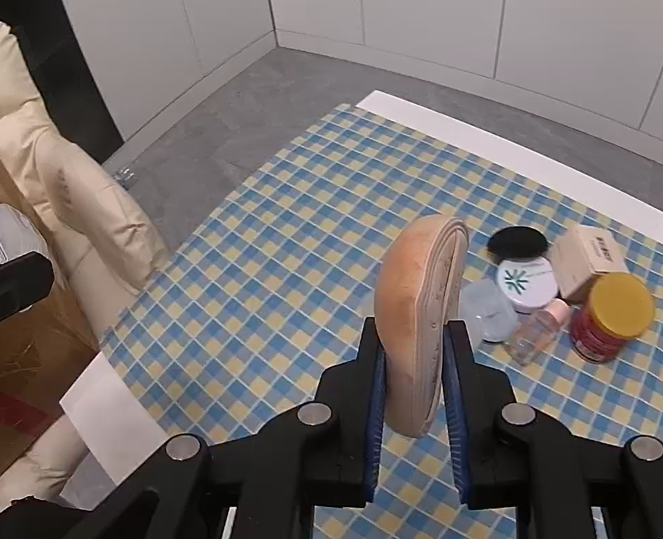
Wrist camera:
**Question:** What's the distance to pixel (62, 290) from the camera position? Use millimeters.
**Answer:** 407 mm

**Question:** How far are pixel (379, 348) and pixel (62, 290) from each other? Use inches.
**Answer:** 17.3 in

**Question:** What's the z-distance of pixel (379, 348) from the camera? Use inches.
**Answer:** 4.0 in

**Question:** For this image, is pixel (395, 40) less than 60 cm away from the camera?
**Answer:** no

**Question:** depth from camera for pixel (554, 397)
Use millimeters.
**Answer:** 295 mm

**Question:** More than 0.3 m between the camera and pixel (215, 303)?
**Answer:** yes

